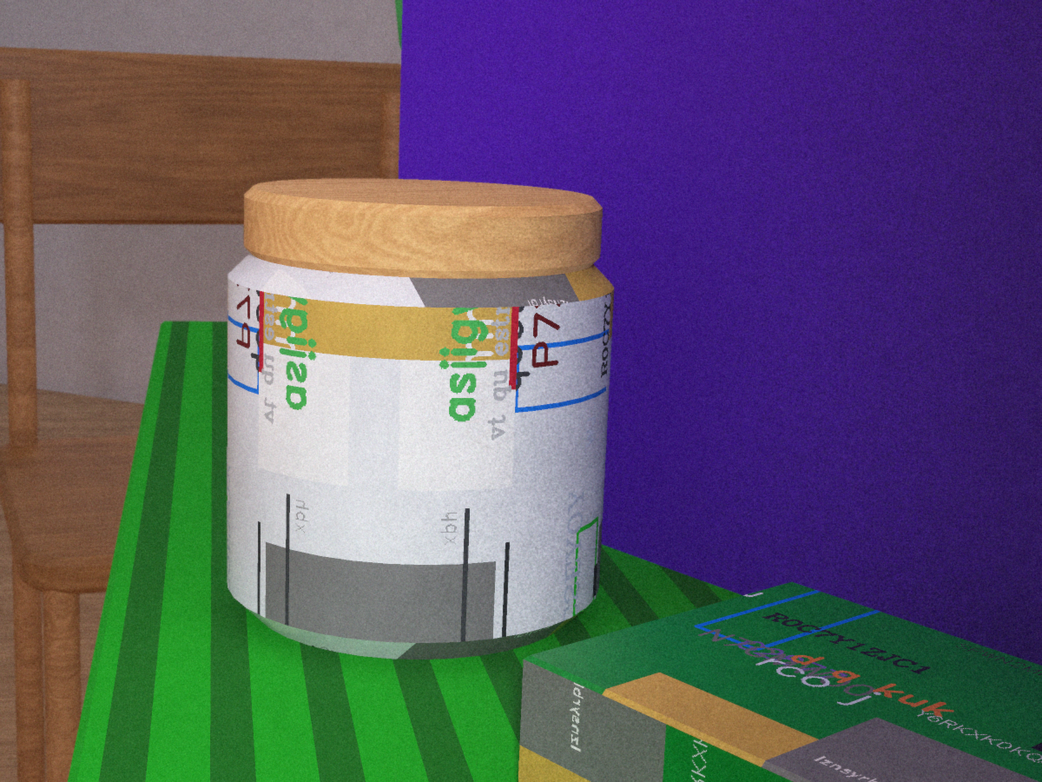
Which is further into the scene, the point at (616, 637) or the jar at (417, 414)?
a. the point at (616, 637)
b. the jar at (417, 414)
b.
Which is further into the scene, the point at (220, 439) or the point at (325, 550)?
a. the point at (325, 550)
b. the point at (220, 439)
b.
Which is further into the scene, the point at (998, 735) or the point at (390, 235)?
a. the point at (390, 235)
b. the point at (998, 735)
a.
